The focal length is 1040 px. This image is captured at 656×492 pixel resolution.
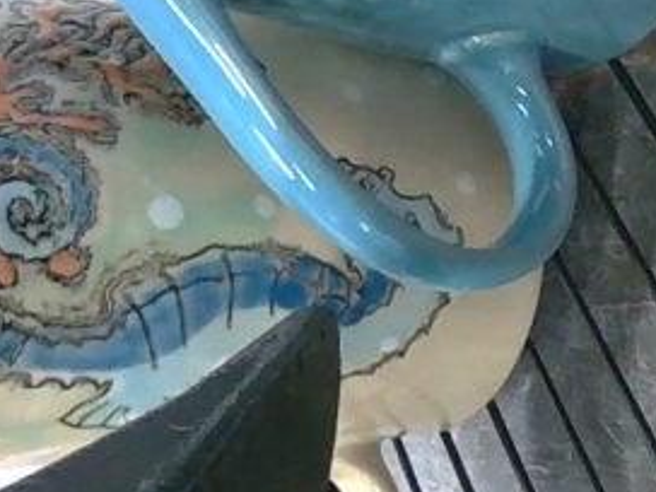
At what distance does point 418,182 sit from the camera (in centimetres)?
18.7

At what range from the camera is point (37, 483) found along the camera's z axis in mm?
89

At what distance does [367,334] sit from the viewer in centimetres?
18.8

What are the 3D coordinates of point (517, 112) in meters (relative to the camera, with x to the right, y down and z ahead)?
(0.032, -0.022, 0.171)

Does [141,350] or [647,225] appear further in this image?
[647,225]

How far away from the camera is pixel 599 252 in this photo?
8.74 inches

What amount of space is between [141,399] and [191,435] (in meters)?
0.083

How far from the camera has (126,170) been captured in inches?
6.51

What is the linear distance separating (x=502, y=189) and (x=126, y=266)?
0.070 meters

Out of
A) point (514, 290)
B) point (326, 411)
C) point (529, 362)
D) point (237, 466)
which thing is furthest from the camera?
point (529, 362)

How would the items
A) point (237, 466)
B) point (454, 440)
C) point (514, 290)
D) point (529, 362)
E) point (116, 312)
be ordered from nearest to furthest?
point (237, 466) < point (116, 312) < point (514, 290) < point (529, 362) < point (454, 440)

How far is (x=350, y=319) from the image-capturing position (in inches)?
7.28

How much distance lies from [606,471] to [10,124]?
0.458 feet

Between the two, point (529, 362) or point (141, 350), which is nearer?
point (141, 350)

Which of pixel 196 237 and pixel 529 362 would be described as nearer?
pixel 196 237

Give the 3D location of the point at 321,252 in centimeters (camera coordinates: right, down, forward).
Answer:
(0.0, 0.1, 17.9)

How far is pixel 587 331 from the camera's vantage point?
22.7 cm

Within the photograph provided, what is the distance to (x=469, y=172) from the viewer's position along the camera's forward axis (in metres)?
0.192

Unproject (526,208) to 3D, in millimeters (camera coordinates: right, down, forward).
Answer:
(33, -6, 170)

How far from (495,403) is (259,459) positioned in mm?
156

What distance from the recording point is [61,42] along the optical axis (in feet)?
0.558

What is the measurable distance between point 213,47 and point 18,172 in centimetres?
3.6

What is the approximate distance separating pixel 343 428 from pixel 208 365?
0.123 feet
